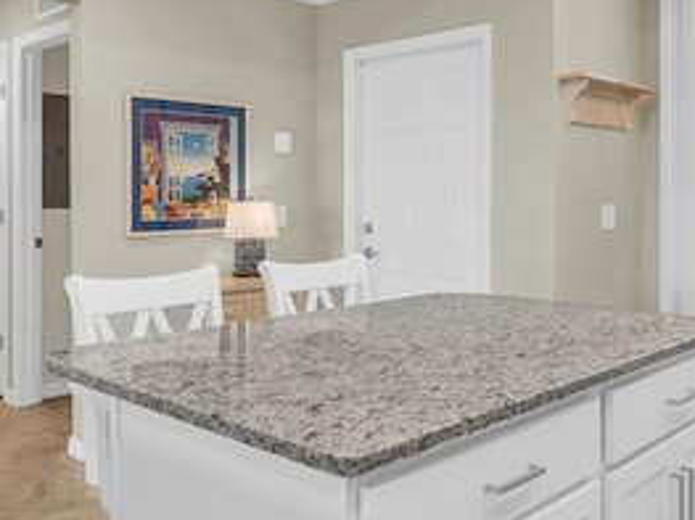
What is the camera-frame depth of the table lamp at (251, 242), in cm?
393.6
